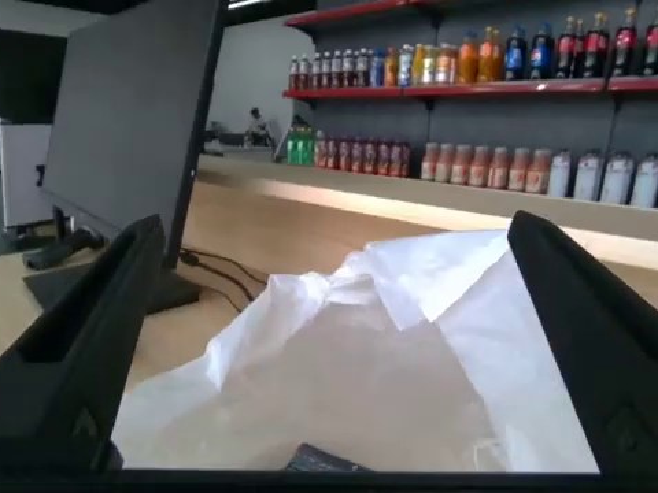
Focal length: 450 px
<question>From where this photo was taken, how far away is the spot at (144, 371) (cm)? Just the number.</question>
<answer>47.8</answer>
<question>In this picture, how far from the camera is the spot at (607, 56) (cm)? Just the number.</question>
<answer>162.9</answer>
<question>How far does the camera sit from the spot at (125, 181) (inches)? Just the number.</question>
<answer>20.3</answer>
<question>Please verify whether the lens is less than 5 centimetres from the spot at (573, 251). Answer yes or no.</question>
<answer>No</answer>
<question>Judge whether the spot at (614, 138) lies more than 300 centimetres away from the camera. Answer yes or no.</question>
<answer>No</answer>
